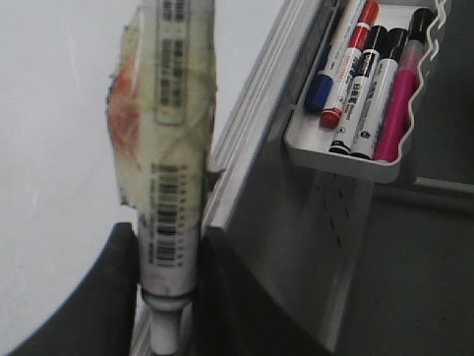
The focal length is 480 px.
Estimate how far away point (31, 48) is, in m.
0.195
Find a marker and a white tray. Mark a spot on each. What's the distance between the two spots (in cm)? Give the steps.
Marker: at (175, 93), depth ≈ 8.5 cm
White tray: at (344, 163), depth ≈ 36.8 cm
Offset across the image ≈ 13.6 cm
Depth offset = 36.8 - 8.5 = 28.3 cm
Total distance = √(offset across the image² + depth offset²) = √(13.6² + 28.3²) = 31.4 cm
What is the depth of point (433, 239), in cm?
94.9
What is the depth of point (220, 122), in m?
0.224
